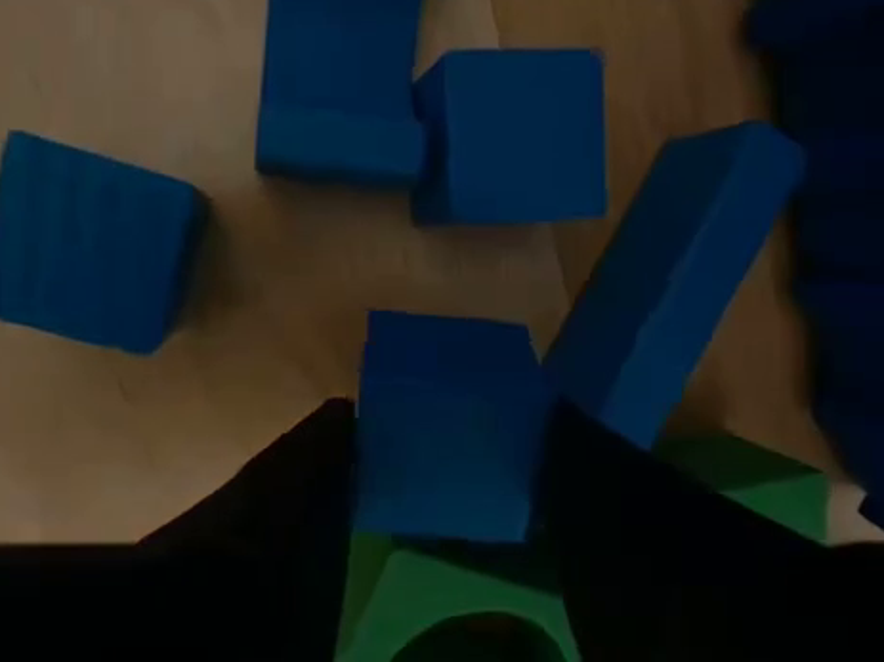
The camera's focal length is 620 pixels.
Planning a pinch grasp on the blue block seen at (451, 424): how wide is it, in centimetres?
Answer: 2.6 centimeters
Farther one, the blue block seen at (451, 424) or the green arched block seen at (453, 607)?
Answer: the green arched block
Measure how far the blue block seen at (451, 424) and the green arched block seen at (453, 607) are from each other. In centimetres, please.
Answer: 4.7 centimeters
